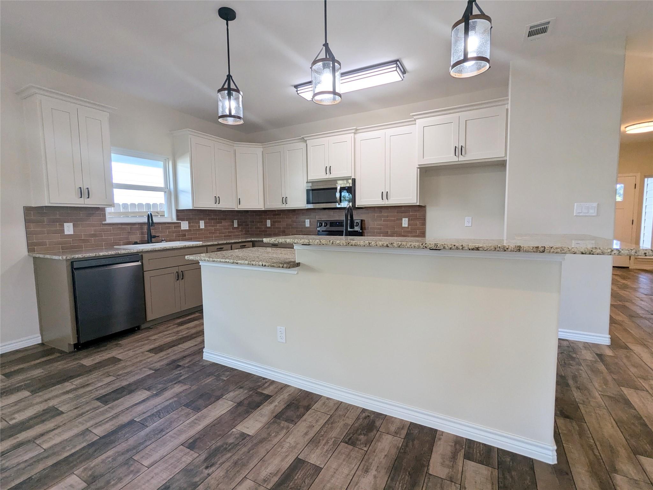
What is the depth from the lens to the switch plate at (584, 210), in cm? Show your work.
Opposite edges: (574, 209), (597, 209)
Real span across the line of sight ≈ 22.1 cm
Apparent span = 597 - 574 = 23 px
Focal length ≈ 300 px
Depth = focal length × real span / apparent span = 300 × 22.1 / 23 = 288.3 cm
